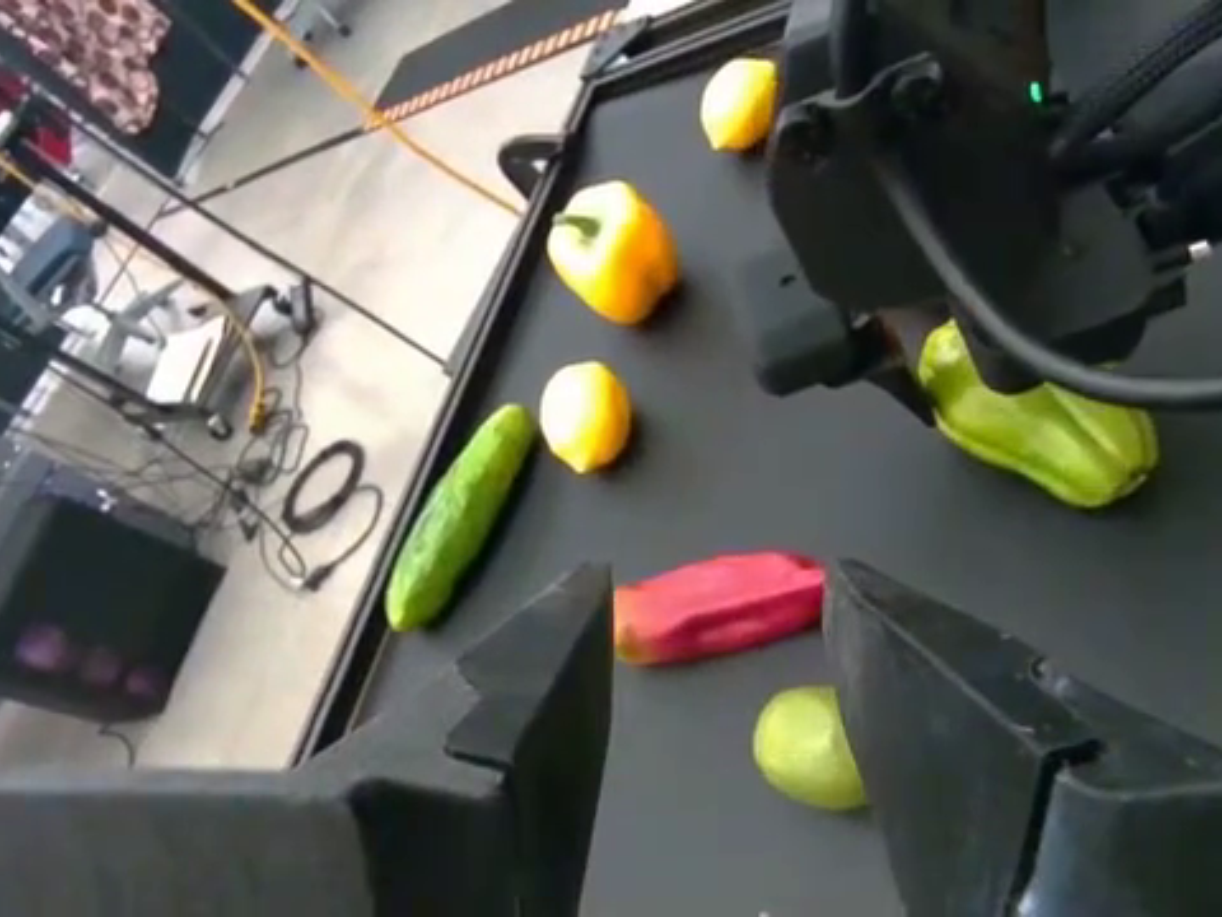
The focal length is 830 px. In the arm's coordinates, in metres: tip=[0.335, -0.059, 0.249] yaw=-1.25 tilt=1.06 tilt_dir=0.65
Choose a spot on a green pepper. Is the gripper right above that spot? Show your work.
Green pepper: pixel (1070, 441)
Spot straight below the gripper: (1037, 886)
Offset right in the picture ~ 0.058 m
Offset up in the picture ~ 0.148 m
Picture right, in the arm's axes = (cos(yaw), sin(yaw)) = (cos(-1.25), sin(-1.25)) = (0.315, -0.949)
Picture up, in the arm's axes = (-sin(yaw), cos(yaw)) = (0.949, 0.315)
Move = offset right * picture right + offset up * picture up = 0.058 * (0.315, -0.949) + 0.148 * (0.949, 0.315) = (0.159, -0.008) m
Target = tip + move = (0.335, -0.059) + (0.159, -0.008) = (0.494, -0.067) m
Distance to move = sqrt(0.159**2 + (-0.008)**2) = 0.159 m
Lined up (within 0.02 m)? 0.159 >= 0.02, so no
